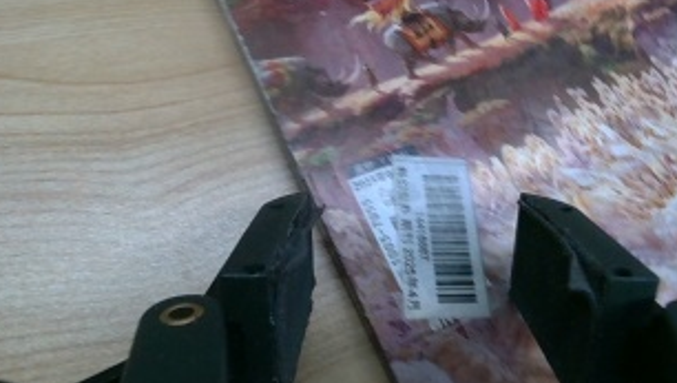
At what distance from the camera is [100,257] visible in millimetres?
105

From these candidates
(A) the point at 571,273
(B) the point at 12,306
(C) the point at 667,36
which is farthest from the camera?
(C) the point at 667,36

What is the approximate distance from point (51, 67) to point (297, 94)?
2.37 inches

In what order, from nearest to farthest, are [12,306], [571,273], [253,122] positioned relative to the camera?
[571,273] → [12,306] → [253,122]

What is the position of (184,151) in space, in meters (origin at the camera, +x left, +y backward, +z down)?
(0.037, -0.118, -0.009)

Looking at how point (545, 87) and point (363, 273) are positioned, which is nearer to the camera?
point (363, 273)

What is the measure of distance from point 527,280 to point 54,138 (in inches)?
4.26

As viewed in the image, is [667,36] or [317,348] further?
[667,36]

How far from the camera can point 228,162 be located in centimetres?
11.8

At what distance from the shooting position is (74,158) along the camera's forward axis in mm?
113

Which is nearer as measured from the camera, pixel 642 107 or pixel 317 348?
pixel 317 348

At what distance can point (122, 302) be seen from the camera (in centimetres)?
10.1

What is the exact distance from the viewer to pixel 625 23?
153mm

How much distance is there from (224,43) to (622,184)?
0.117 m

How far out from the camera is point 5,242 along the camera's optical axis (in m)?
0.104

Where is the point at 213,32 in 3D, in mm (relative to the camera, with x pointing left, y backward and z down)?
(34, -134, -43)

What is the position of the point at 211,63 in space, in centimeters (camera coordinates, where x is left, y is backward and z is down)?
(3.3, -13.0, -3.4)

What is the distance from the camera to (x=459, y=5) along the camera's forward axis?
140mm

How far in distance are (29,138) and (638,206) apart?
0.509 feet

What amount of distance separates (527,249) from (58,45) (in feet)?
0.400

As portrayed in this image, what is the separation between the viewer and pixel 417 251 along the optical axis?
11.3 centimetres

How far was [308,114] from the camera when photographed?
0.405 feet
